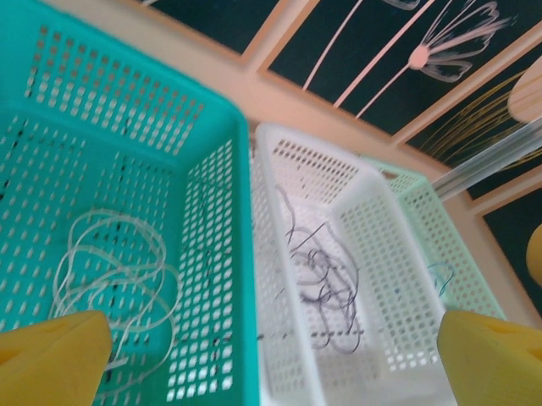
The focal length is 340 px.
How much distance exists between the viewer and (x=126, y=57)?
1.089ft

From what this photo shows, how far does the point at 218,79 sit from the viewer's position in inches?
18.69

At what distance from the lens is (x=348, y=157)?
19.74 inches

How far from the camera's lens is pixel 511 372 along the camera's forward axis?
0.068 metres

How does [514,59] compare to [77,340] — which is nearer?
[77,340]

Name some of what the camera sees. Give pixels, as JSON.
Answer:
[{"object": "pale grey-white wire coil", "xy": [110, 271]}]

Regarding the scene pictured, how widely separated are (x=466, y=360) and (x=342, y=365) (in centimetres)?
37.7

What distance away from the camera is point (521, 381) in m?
0.065

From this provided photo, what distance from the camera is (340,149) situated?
19.62 inches

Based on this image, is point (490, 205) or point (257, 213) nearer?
point (257, 213)

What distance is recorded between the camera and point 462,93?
0.584m

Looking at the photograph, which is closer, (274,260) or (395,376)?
(274,260)

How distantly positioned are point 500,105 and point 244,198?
1.912 ft

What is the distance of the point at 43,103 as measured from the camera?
34.5cm

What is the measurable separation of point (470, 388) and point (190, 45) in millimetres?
451

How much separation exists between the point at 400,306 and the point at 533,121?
0.535 m

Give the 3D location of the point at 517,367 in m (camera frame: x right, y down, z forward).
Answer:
(0.049, 0.032, 0.066)

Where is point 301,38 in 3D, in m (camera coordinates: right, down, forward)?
(0.042, -0.222, 0.445)
